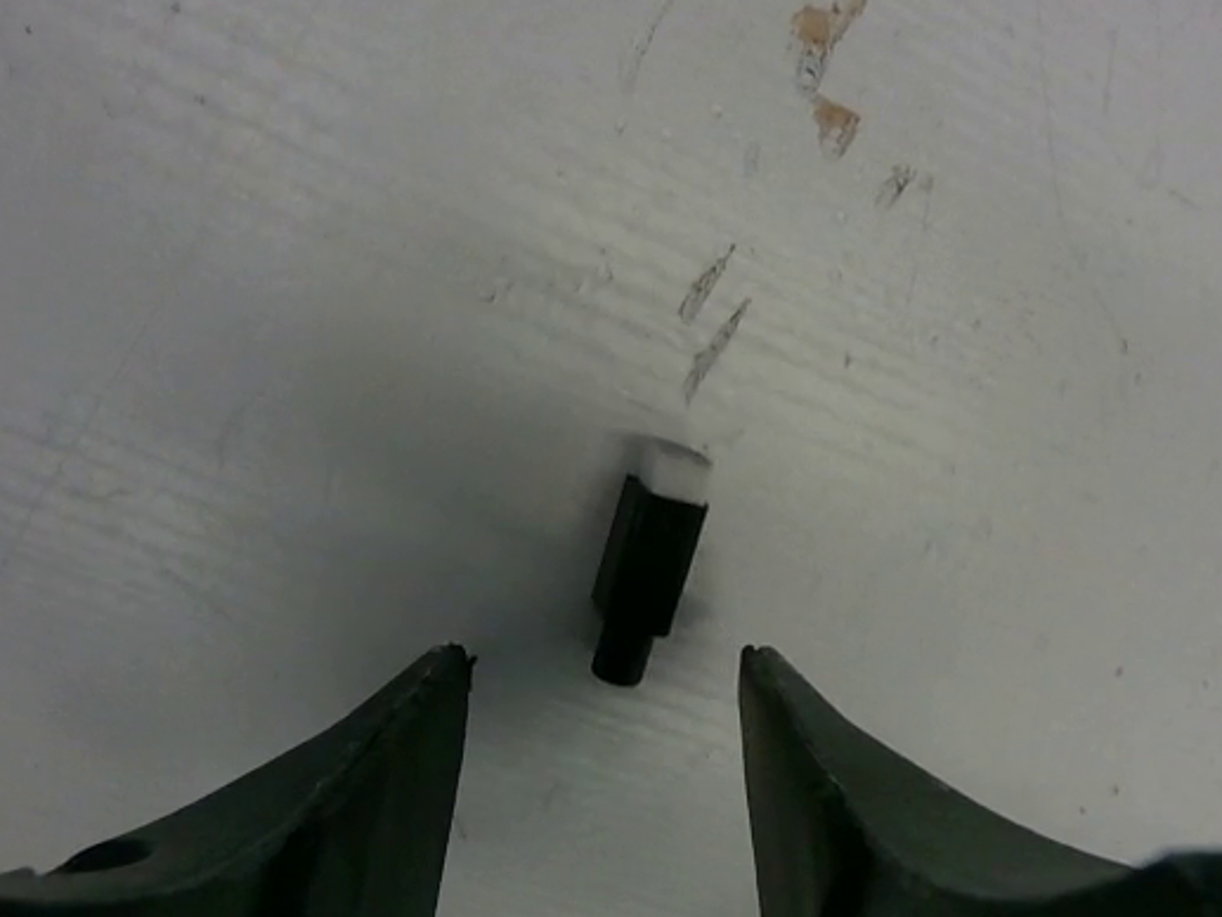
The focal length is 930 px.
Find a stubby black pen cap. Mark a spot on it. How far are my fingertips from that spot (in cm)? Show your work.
Where the fingertips would meet: pixel (615, 662), depth ~ 14.8 cm
Stubby black pen cap: pixel (653, 570), depth ~ 14.7 cm
Forward = object depth - fingertip depth = 14.7 - 14.8 = -0.1 cm
Right of the fingertips ~ 0.6 cm
Down from the fingertips ~ -1.5 cm
Total distance = sqrt(forward**2 + right**2 + down**2) = sqrt((-0.1)**2 + 0.6**2 + (-1.5)**2) = 1.6 cm
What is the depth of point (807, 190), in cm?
14.9
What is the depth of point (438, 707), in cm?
12.7
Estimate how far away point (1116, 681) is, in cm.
18.9
